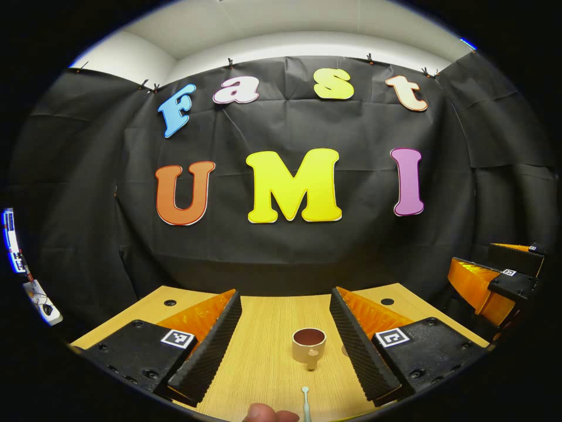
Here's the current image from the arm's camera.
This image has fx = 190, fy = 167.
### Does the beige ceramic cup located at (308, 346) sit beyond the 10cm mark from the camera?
yes

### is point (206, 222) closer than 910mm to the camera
yes

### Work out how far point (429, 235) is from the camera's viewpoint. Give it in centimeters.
58.7cm

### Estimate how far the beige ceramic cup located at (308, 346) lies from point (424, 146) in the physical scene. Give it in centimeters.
89.5cm

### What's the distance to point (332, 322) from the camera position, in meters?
0.451m

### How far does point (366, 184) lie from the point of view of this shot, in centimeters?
65.7cm

